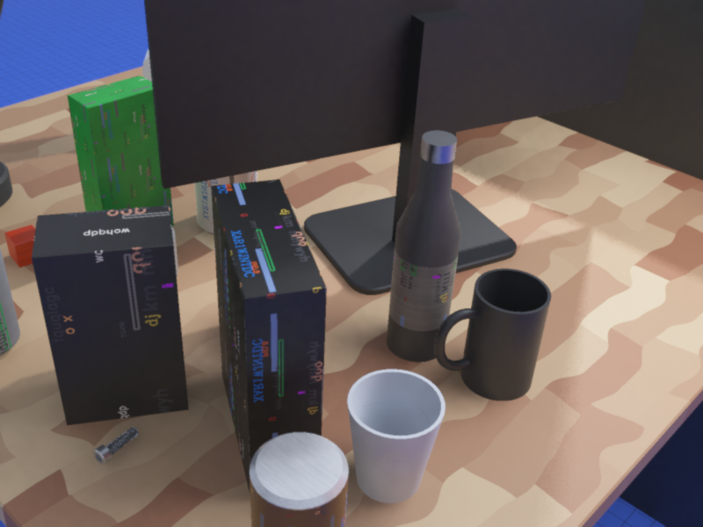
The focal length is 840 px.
**Question:** Need depth of the box located at (112, 312) from the camera.
A) 16.4 inches
B) 71.4 inches
C) 26.8 inches
D) 43.7 inches
**Answer:** C

**Question:** How far from the camera would you say the cup located at (393, 414) is?
A) 83.8 inches
B) 27.8 inches
C) 48.3 inches
**Answer:** B

**Question:** Does the spot at pixel (424, 401) or the spot at pixel (340, 235) sit farther from the camera?
A) the spot at pixel (340, 235)
B) the spot at pixel (424, 401)
**Answer:** A

**Question:** What distance separates the bottle located at (424, 255) from the camera?
A) 105.0 inches
B) 45.3 inches
C) 29.8 inches
D) 69.0 inches
**Answer:** C

**Question:** Work out how far the spot at pixel (434, 323) is from the camera's viewpoint.
A) 19.7 inches
B) 31.7 inches
C) 50.9 inches
**Answer:** B

**Question:** Less than 20 inches between the lens and the spot at pixel (308, 107)?
A) No
B) Yes
**Answer:** A

